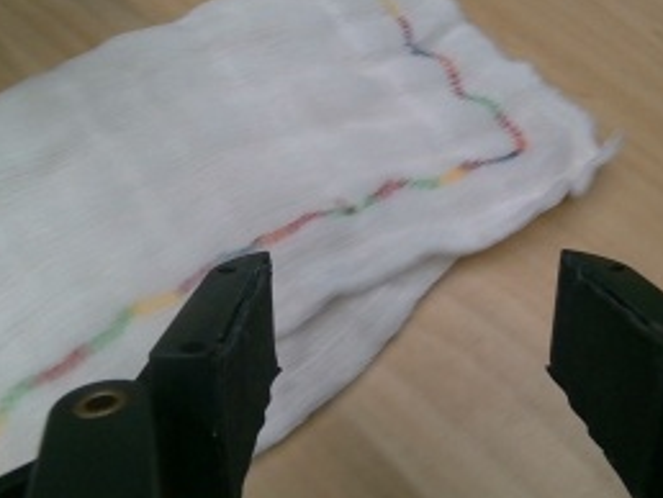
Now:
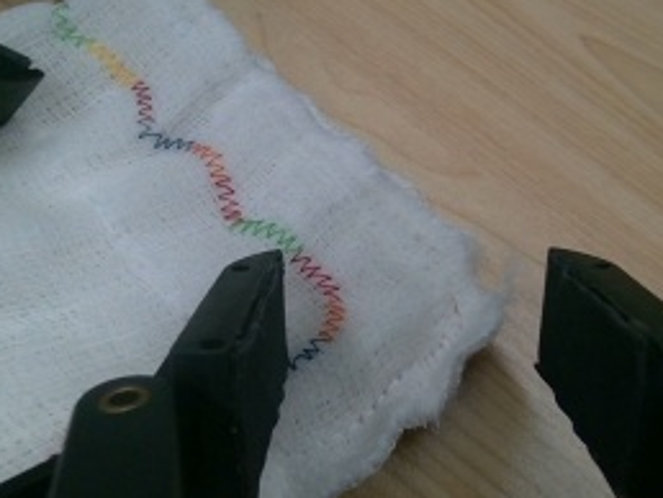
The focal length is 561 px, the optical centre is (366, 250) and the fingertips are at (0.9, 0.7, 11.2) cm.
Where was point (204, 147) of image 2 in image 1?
[441, 56]
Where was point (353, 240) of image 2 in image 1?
[529, 110]
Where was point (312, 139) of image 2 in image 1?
[501, 60]
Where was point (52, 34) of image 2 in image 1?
out of view
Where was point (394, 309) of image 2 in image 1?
[552, 144]
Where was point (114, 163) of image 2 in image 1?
[392, 56]
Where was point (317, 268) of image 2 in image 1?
[510, 122]
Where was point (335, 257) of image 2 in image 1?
[520, 117]
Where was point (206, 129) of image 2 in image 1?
[441, 47]
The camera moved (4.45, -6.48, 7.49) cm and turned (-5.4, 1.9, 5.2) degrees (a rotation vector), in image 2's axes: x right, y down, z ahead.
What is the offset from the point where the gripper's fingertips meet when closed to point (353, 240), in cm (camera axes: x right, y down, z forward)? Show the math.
Match in image 1: (529, 110)
Lens distortion: small
With the camera's turn undone = (529, 110) rotated by (5.4, -1.9, -5.2) degrees = (498, 40)
Shift in y = 40 - 240 = -200 px
Pixels from centre = 40 - 250 = -210 px
Depth = (focal length · move down - pixels from centre · move ahead) / shift = (561 · (-6.48) - (-210) · 7.49) / (-200) = (-3635.28 - (-1572.9)) / (-200) = -2062.38 / (-200) = 10.3 cm
Right of the camera = (x - centre x) · depth / focal length = (353 - 366) · 10.3 / 561 = -0.2 cm
Down from the camera = (y - centre y) · depth / focal length = (240 - 250) · 10.3 / 561 = -0.2 cm
From the fingertips = (right, down, depth) - fingertips = (-0.2, -0.2, 10.3) - (0.9, 0.7, 11.2) = (-1.1, -0.9, -0.9) cm
Between the fingers? maybe
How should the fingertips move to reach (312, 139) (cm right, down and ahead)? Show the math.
Match in image 1: (501, 60)
Lens distortion: small
With the camera's turn undone = (501, 60) rotated by (5.4, -1.9, -5.2) degrees = (466, -11)
Shift in x = 466 - 312 = 154 px
Pixels from centre = 466 - 366 = 100 px
Depth = (focal length · move right - pixels from centre · move ahead) / shift = (561 · 4.45 - 100 · 7.49) / 154 = (2496.45 - 749) / 154 = 1747.45 / 154 = 11.3 cm
Right of the camera = (x - centre x) · depth / focal length = (312 - 366) · 11.3 / 561 = -1.1 cm
Down from the camera = (y - centre y) · depth / focal length = (139 - 250) · 11.3 / 561 = -2.2 cm
From the fingertips = (right, down, depth) - fingertips = (-1.1, -2.2, 11.3) - (0.9, 0.7, 11.2) = (-2.0, -2.9, 0.1) cm
Between the fingers? no
